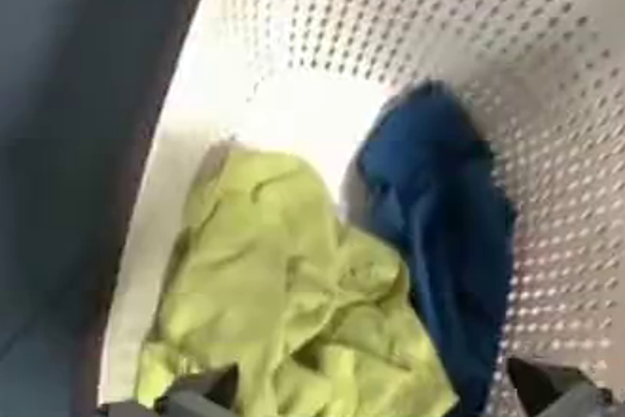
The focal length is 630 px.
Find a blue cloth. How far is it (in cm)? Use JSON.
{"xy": [446, 232], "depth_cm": 55.5}
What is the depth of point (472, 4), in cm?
47.9
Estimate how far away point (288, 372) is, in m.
0.430
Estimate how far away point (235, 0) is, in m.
0.421
